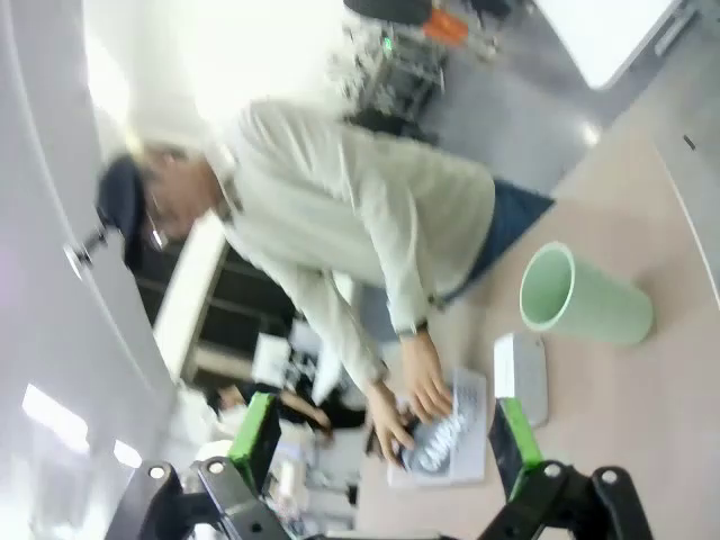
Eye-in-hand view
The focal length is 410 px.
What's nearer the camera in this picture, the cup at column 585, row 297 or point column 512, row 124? The cup at column 585, row 297
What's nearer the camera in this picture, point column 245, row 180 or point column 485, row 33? Point column 245, row 180
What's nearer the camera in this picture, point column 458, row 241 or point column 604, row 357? Point column 604, row 357
